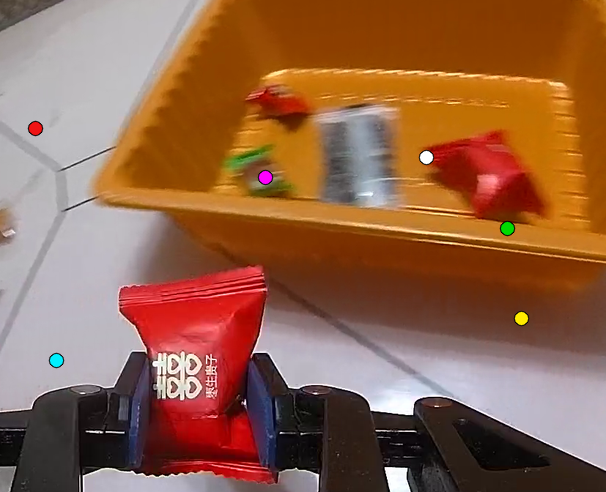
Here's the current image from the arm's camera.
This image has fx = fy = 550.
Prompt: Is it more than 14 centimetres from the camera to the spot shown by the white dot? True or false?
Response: true

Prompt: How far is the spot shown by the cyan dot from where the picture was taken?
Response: 27.4 centimetres

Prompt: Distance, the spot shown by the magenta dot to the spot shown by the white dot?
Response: 9.0 centimetres

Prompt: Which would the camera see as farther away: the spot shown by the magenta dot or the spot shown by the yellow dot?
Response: the spot shown by the magenta dot

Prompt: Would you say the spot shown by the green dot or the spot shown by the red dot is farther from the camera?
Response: the spot shown by the red dot

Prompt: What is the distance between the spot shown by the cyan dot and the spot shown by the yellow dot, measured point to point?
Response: 24.3 centimetres

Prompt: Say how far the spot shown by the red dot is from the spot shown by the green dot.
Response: 37.9 centimetres

